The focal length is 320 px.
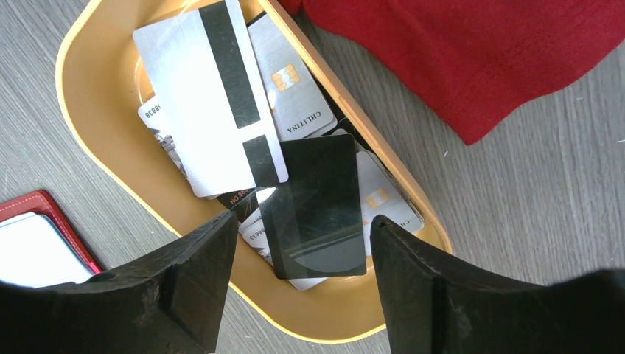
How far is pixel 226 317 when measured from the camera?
0.768 feet

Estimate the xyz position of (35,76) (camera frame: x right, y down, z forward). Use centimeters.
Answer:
(-14.9, -5.7, 17.2)

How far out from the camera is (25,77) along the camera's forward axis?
0.173 metres

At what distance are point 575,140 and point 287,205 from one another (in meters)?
0.148

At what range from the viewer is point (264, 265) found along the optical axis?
0.620 ft

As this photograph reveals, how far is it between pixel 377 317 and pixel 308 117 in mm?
110

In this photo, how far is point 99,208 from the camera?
205 mm

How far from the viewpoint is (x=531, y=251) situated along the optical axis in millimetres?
184

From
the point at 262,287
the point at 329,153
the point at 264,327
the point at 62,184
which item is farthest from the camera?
the point at 264,327

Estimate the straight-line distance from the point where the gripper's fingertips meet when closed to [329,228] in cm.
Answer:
2.9

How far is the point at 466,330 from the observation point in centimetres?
6.0

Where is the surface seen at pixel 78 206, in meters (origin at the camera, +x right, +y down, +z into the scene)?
(-0.150, 0.016, 0.206)

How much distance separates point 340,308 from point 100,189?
0.542ft

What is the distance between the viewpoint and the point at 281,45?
0.454 ft

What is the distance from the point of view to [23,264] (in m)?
0.221

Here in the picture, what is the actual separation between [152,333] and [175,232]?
0.086 metres

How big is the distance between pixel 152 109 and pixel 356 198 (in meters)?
0.112

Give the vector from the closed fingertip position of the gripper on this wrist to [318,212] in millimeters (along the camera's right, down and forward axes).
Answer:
(8, -1, 20)

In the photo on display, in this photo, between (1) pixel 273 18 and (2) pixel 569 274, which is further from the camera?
(2) pixel 569 274

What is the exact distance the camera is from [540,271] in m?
0.189

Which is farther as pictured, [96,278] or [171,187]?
[171,187]

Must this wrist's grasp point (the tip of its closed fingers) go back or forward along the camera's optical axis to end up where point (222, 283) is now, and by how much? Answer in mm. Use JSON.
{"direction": "back", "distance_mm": 23}

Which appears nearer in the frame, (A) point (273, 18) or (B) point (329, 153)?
(A) point (273, 18)

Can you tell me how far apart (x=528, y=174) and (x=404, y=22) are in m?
0.103

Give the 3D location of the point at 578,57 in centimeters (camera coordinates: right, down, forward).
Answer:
(11.0, -5.0, 12.8)

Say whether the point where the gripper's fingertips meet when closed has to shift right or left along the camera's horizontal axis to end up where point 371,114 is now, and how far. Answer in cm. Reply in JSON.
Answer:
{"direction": "right", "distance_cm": 3.4}

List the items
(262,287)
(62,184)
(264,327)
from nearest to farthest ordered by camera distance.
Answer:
(262,287) → (62,184) → (264,327)
